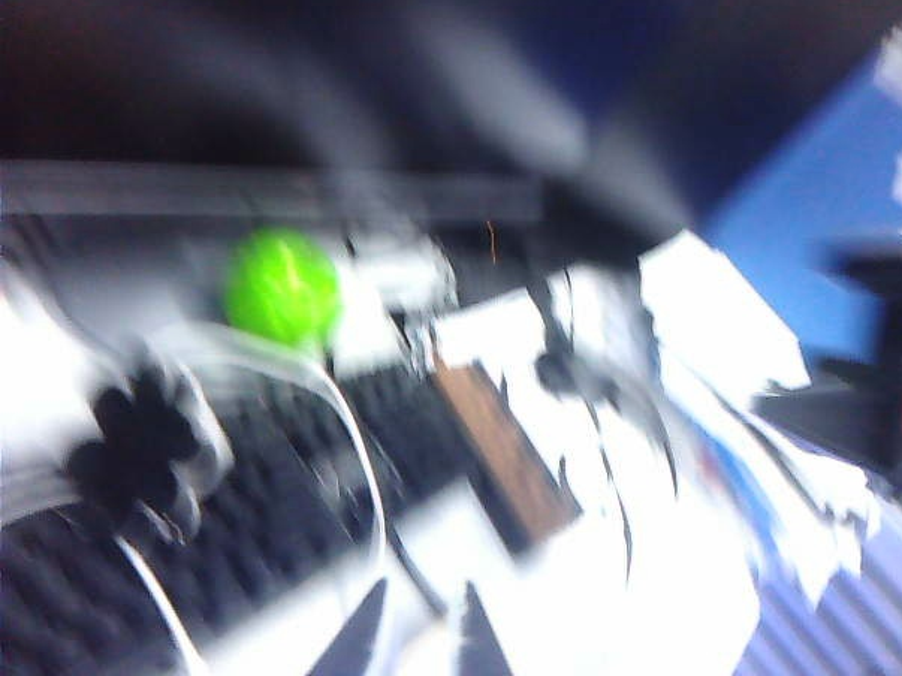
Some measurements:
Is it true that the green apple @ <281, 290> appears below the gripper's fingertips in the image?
no
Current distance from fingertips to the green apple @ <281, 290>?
16.1 inches
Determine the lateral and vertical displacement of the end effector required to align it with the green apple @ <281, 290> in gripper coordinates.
left: 5.5 inches and down: 5.3 inches
